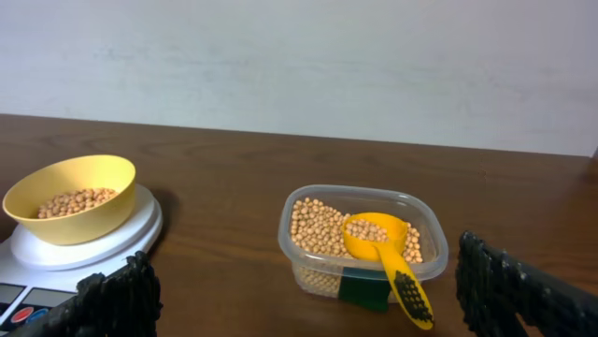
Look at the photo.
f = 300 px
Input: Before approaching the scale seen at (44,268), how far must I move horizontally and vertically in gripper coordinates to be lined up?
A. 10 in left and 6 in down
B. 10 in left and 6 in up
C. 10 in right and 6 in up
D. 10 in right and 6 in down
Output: A
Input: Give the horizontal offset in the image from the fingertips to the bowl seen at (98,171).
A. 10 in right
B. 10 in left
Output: B
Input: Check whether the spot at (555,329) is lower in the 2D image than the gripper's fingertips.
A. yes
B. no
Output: A
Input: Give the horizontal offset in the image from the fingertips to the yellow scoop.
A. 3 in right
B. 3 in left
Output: A
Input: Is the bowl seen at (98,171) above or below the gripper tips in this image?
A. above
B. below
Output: A
